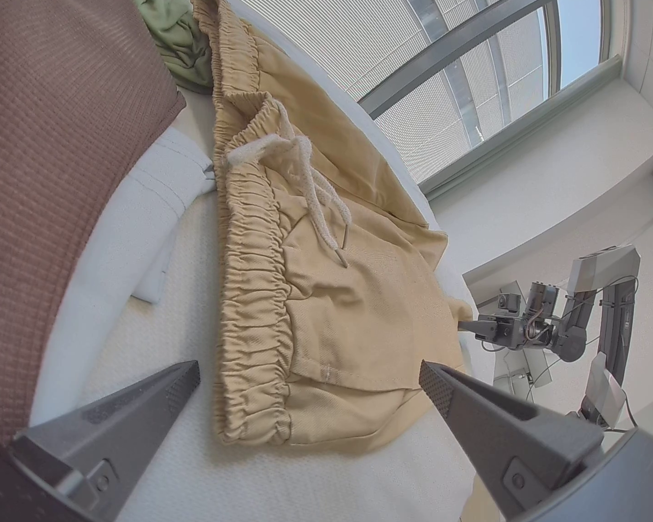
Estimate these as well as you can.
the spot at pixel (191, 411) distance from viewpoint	6.5 centimeters
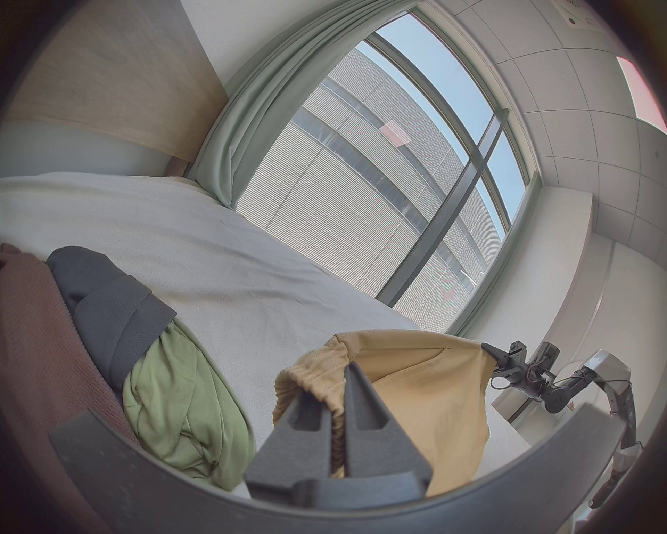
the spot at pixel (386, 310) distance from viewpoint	115.6 centimeters
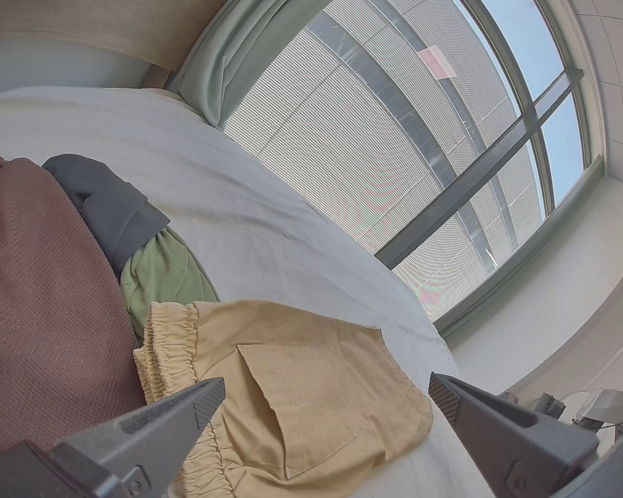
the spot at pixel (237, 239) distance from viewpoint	36.2 centimeters
